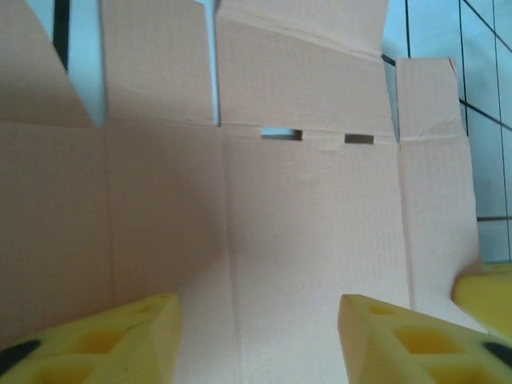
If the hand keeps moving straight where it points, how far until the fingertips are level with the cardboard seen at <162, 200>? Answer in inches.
0.8 in
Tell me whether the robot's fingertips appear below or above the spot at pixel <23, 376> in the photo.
Above
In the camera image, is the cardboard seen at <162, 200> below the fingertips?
No
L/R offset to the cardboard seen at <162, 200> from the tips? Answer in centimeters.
Left 3.1 cm
